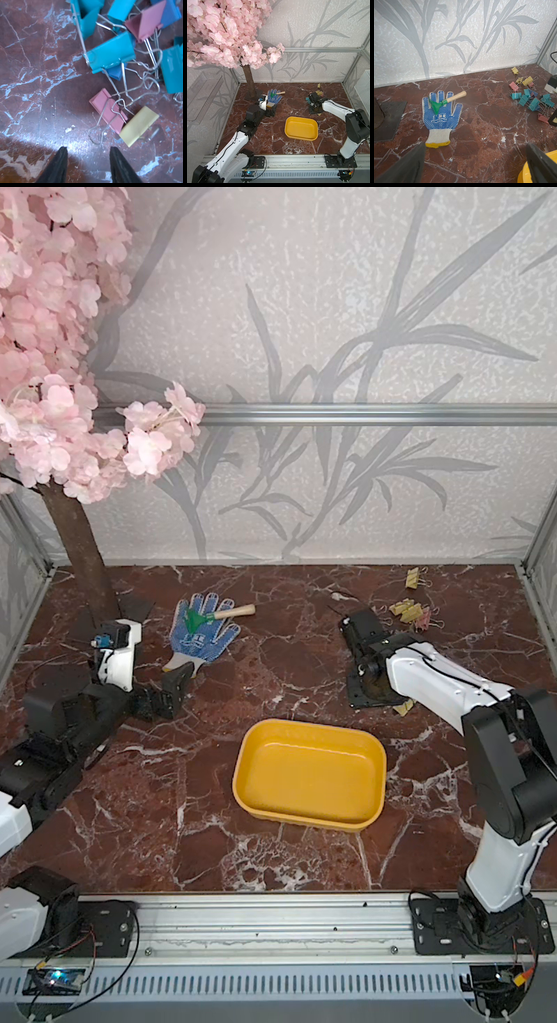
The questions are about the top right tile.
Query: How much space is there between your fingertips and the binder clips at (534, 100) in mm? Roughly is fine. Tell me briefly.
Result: It measures 430 millimeters.
